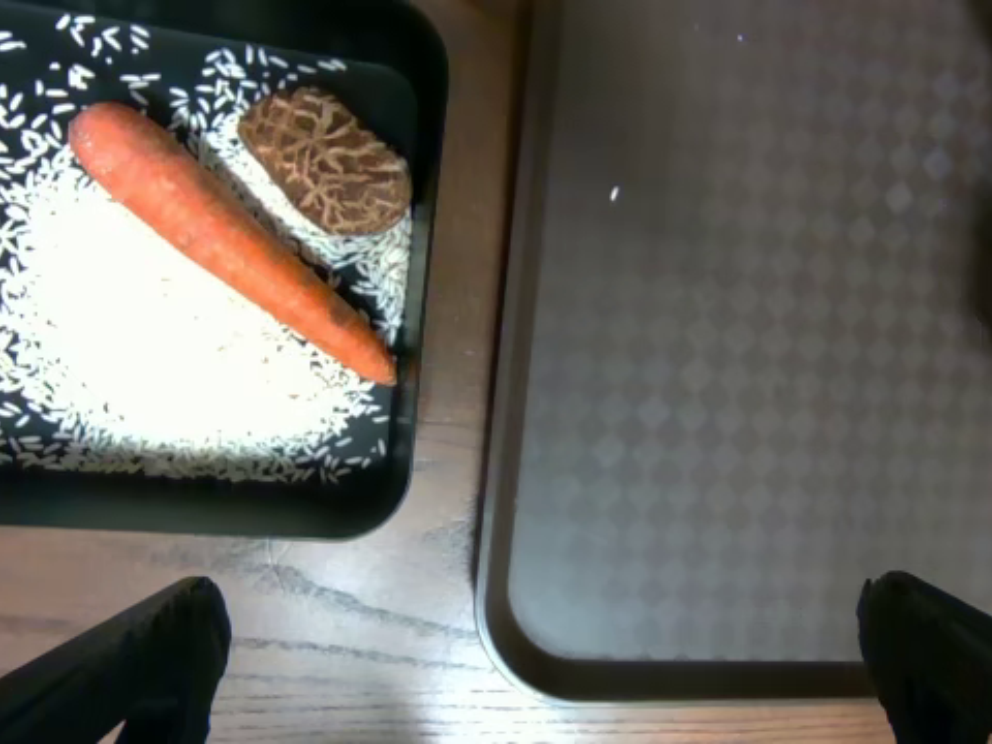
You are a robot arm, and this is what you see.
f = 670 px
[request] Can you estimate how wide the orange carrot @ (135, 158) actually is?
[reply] 0.9 inches
